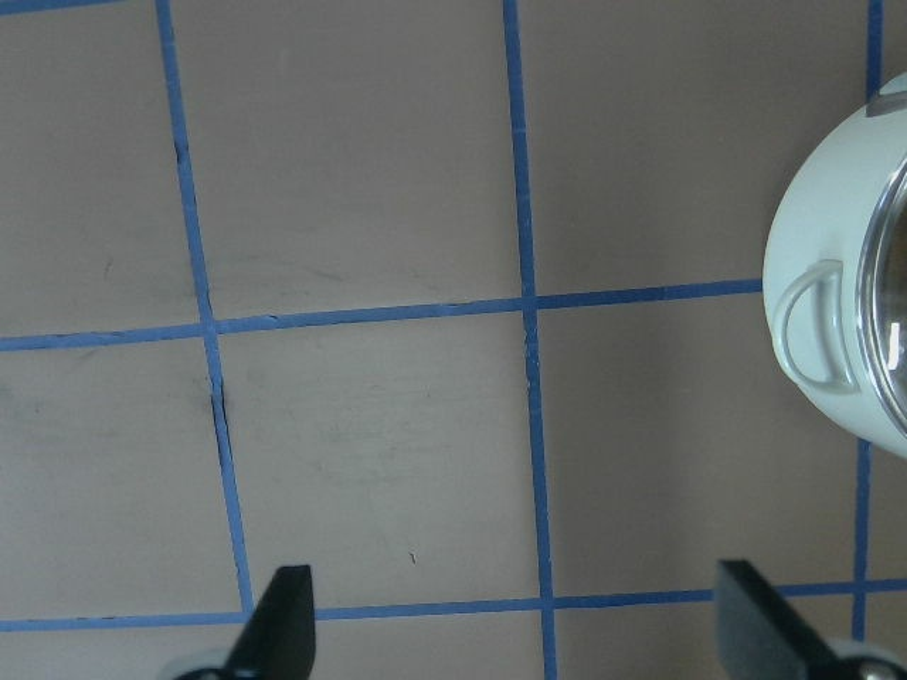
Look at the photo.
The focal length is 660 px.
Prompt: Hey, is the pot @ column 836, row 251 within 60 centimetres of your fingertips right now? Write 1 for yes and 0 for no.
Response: 1

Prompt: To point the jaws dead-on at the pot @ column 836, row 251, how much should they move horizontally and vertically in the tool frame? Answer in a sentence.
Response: The sideways and vertical offset from the gripper's axis to the pot @ column 836, row 251 is 19.1 centimetres to the right and 8.6 centimetres up.

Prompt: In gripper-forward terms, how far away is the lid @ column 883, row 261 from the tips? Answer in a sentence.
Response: The along-axis distance from the fingertips to the lid @ column 883, row 261 works out to 17.9 centimetres.

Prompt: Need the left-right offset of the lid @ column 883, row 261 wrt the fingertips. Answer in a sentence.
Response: The off-center distance of the lid @ column 883, row 261 from the gripper centerline is 20.3 centimetres to the right.

